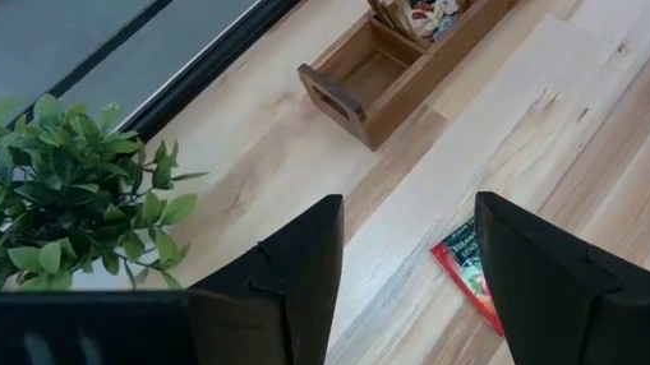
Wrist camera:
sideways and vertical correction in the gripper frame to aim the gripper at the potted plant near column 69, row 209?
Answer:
left: 8.2 in and down: 3.0 in
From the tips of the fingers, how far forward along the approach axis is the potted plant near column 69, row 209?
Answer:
5.5 in
